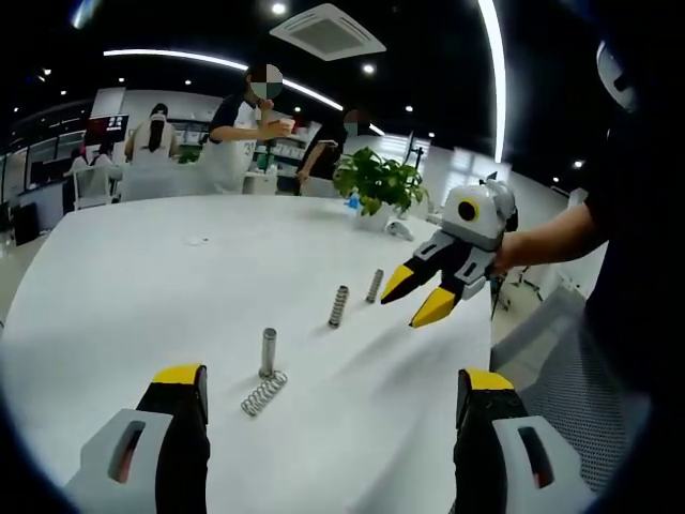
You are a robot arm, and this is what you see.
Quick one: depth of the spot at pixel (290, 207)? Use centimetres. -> It's 101.5 centimetres away.
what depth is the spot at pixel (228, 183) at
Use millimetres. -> It's about 1031 millimetres away.
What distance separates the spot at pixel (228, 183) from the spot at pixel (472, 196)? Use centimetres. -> Straight line: 115.0 centimetres.
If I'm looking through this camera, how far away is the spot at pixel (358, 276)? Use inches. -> The depth is 18.2 inches.
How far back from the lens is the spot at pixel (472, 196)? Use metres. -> About 0.208 metres.
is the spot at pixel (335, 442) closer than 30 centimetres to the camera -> yes
